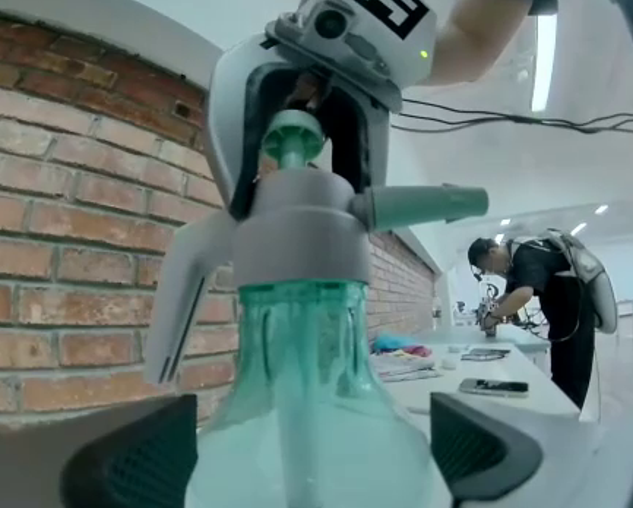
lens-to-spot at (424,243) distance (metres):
1.62
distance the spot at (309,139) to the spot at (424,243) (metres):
1.72
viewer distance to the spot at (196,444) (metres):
0.06
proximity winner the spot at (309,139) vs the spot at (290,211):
spot at (290,211)
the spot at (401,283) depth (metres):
1.42
